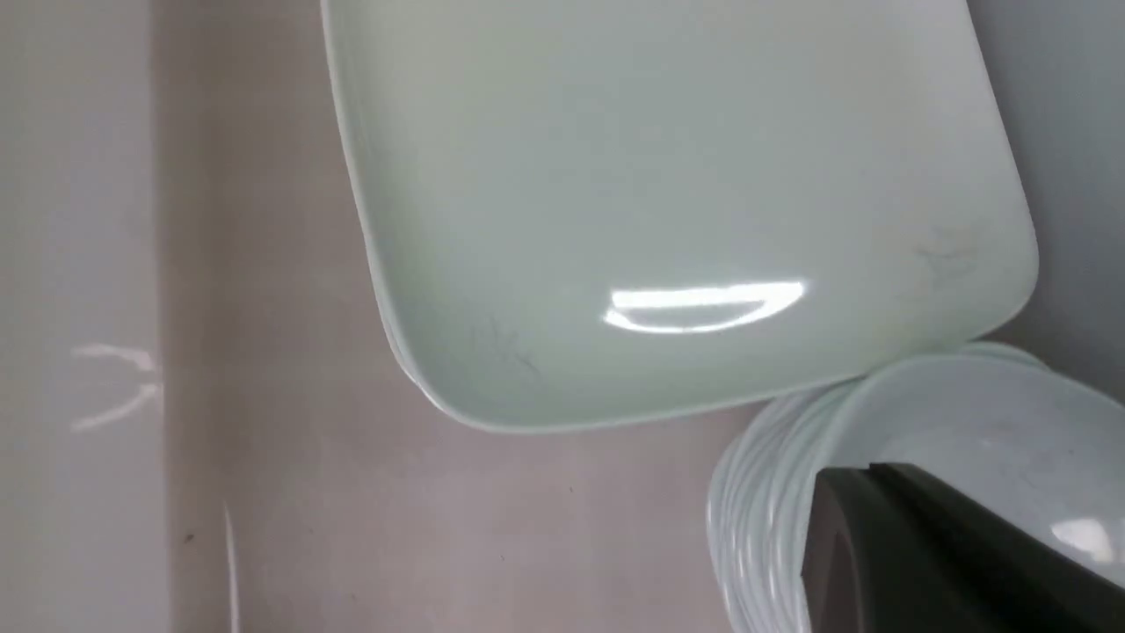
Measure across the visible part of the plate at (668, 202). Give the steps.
Actual size ≈ 23.7 cm
Edges: (360, 216), (1029, 216)
Apparent size = 1029 − 360 = 669 px
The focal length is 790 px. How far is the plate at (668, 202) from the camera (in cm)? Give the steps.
Distance from the camera = focal length × actual size ÷ apparent size = 790 × 23.7 ÷ 669 = 28.0 cm
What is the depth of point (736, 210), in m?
0.300
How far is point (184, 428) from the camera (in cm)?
29.9
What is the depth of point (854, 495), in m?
0.104
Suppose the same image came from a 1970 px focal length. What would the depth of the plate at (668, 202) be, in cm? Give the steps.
Distance from the camera = focal length × actual size ÷ apparent size = 1970 × 23.7 ÷ 669 = 69.8 cm
